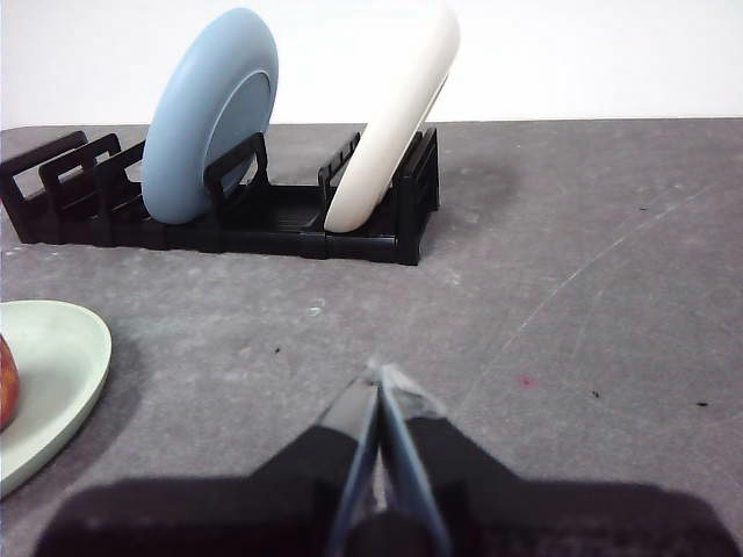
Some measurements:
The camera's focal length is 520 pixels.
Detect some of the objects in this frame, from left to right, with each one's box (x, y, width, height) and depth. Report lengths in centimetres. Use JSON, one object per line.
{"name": "cream white plate", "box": [0, 301, 111, 196], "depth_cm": 35.4}
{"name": "black dish rack", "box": [0, 128, 439, 137], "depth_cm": 51.8}
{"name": "red apple", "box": [0, 334, 20, 95], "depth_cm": 29.5}
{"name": "blue plate", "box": [142, 8, 135, 216], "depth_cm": 39.1}
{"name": "cream white plate", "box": [324, 2, 136, 231], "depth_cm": 34.4}

